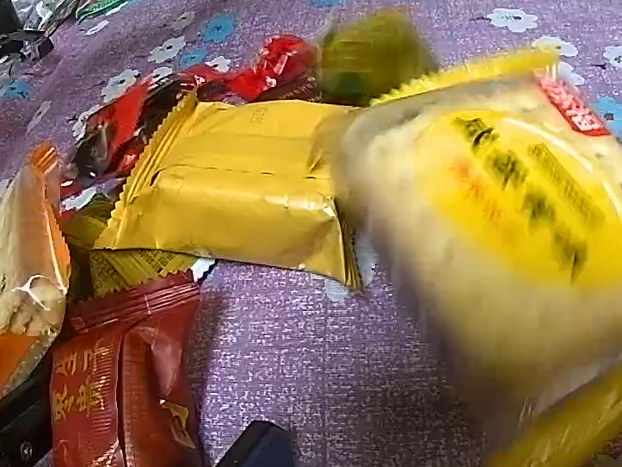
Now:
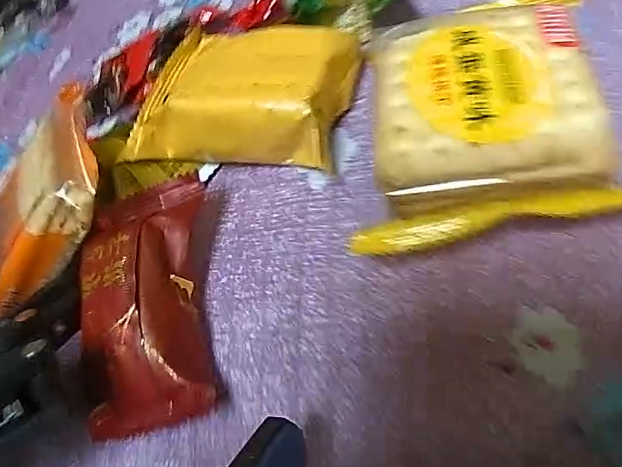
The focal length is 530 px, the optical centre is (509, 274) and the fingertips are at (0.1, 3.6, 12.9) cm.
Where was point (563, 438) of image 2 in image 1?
out of view
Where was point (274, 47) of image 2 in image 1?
[282, 125]
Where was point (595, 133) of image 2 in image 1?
out of view
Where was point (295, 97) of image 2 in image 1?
[314, 195]
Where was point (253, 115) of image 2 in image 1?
[261, 209]
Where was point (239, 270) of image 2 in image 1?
[244, 396]
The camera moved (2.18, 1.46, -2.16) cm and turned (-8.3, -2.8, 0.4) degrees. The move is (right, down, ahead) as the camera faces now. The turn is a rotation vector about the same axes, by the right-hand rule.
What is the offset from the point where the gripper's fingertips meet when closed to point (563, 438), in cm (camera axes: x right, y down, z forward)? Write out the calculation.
In image 1: out of view, so can't triangulate
Estimated depth ≈ 12.1 cm
Right of the camera ≈ 1.3 cm
Down from the camera ≈ 3.9 cm
From the fingertips = (right, down, depth) − fingertips = (1.3, 3.9, 12.1) − (0.1, 3.6, 12.9) = (1.2, 0.3, -0.8) cm
Between the fingers? yes
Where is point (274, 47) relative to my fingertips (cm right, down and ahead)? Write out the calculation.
In image 1: (282, 125)
Lens distortion: too large to triangulate
Estimated depth ≈ 15.3 cm
Right of the camera ≈ -7.9 cm
Down from the camera ≈ -7.6 cm
From the fingertips = (right, down, depth) − fingertips = (-7.9, -7.6, 15.3) − (0.1, 3.6, 12.9) = (-8.0, -11.2, 2.4) cm
Between the fingers? no
